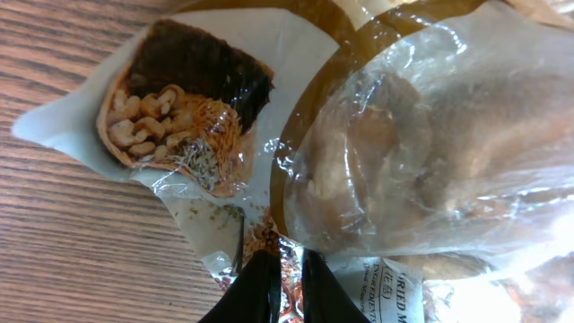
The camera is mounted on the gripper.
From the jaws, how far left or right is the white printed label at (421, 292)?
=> Right: 4.6 cm.
